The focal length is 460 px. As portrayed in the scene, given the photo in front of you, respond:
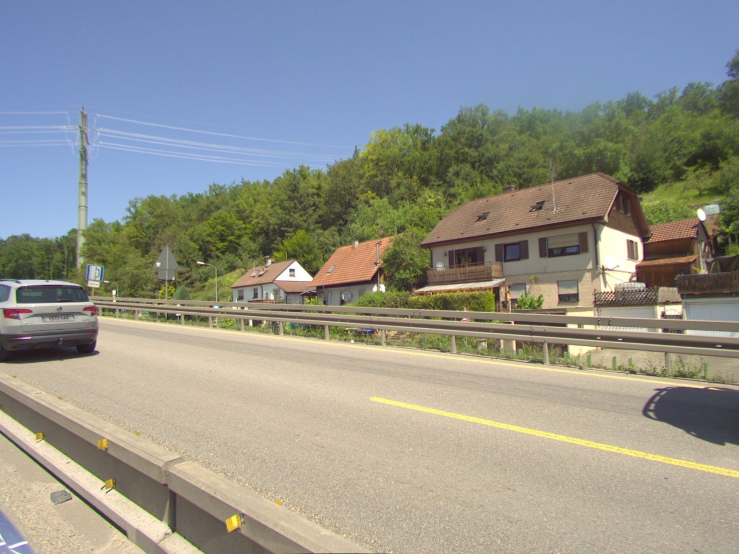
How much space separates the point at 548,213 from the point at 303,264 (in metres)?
44.3

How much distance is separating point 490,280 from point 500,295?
1.72 metres

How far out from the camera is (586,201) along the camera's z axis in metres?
29.4

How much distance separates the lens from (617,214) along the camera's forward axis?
30376 millimetres

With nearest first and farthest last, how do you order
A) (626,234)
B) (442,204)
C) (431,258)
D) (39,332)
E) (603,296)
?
1. (39,332)
2. (603,296)
3. (626,234)
4. (431,258)
5. (442,204)

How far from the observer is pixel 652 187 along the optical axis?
62498mm

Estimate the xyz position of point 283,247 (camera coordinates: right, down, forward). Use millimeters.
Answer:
(-13758, -4554, 72911)

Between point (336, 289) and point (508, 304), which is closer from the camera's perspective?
point (508, 304)

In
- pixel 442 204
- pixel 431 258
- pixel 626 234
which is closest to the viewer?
pixel 626 234

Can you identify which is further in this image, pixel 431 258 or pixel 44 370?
pixel 431 258

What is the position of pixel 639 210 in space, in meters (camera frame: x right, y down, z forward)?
(18.50, -4.46, 32.63)

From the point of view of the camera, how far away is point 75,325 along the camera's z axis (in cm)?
773

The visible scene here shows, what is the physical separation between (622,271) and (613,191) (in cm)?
504

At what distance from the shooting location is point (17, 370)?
7.49 m

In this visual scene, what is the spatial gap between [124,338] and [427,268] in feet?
106

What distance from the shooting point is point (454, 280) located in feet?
106

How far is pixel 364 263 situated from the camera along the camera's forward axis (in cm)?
4462

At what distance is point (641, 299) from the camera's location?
24628 mm

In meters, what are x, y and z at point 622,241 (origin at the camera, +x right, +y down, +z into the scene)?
(16.31, -2.23, 30.70)

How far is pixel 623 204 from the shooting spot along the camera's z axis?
3258 centimetres

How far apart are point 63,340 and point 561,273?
89.4ft

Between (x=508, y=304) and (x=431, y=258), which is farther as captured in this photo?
(x=431, y=258)

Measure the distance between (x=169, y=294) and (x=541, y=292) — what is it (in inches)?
1909
